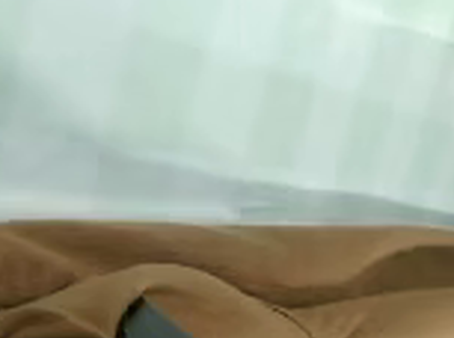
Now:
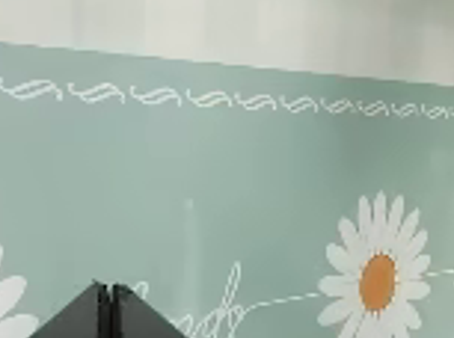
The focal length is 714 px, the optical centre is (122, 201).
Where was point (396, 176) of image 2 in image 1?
out of view
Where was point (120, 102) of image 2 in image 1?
out of view
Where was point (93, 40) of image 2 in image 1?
out of view
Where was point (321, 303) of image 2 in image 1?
out of view
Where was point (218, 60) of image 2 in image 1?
out of view
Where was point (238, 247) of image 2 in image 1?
out of view
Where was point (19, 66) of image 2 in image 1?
out of view
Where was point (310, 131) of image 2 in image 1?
out of view
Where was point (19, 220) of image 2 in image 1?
out of view
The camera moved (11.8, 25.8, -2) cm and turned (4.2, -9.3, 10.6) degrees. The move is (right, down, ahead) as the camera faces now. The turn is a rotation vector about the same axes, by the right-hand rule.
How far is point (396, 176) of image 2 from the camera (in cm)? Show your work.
In image 1: out of view, so can't triangulate
Depth by eye: about 46.5 cm
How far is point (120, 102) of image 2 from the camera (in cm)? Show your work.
In image 1: out of view, so can't triangulate
Depth by eye: about 33.5 cm
